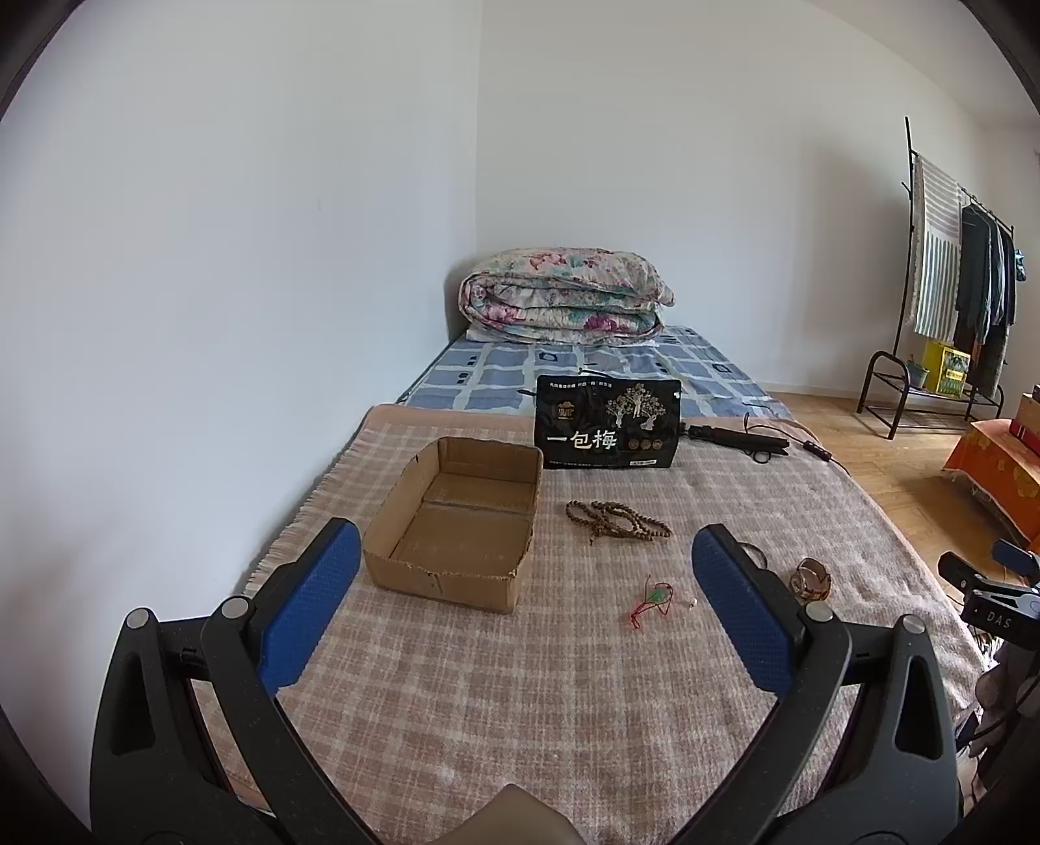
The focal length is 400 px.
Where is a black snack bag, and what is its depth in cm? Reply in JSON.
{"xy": [590, 420], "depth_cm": 62.5}
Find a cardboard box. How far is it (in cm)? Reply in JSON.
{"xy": [449, 535], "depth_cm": 48.7}
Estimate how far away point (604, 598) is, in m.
0.400
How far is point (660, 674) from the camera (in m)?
0.306
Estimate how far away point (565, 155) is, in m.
1.521
